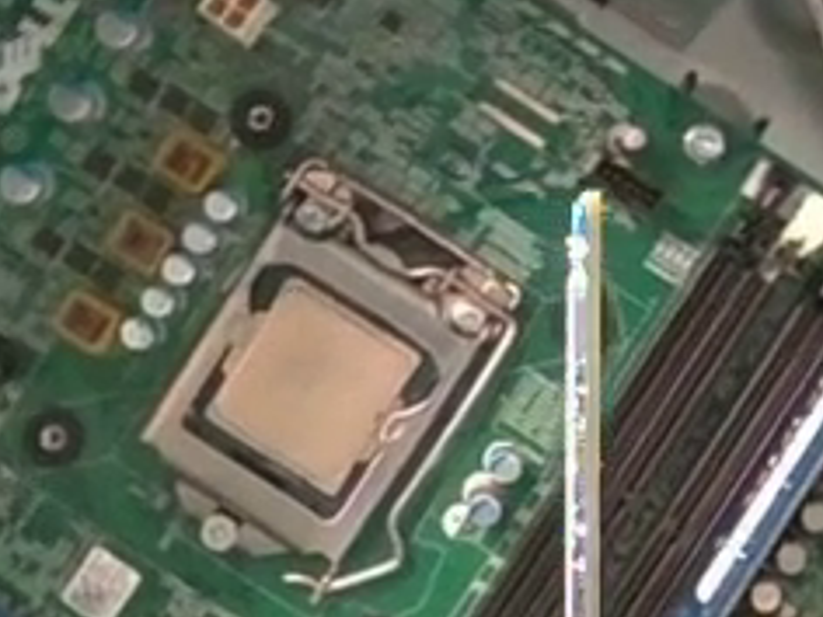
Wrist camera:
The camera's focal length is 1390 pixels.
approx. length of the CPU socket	7.1 cm
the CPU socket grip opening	4.9 cm
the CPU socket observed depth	26.8 cm
